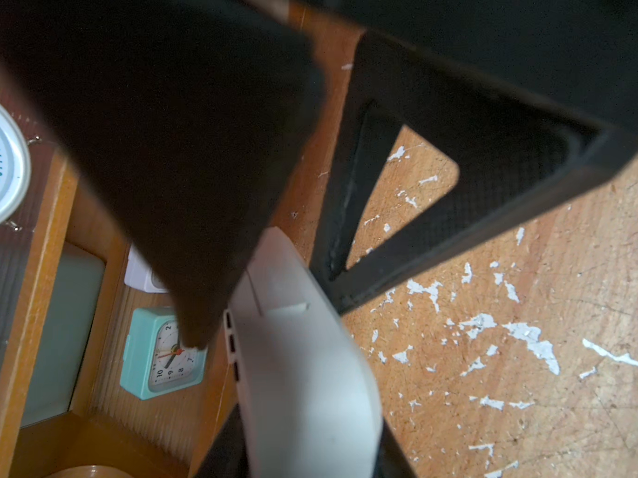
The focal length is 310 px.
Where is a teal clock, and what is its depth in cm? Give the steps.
Location: (161, 367)
Endpoints: (124, 349), (205, 359)
Size in pixels = sqrt((205 - 124)^2 + (359 - 349)^2) = 82 px
Physical size ≈ 6.6 cm
Distance = focal length * physical size / size in pixels = 310 * 6.6 / 82 = 25.0 cm
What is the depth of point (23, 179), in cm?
16.8
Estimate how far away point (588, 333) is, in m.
0.20
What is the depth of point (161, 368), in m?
0.24
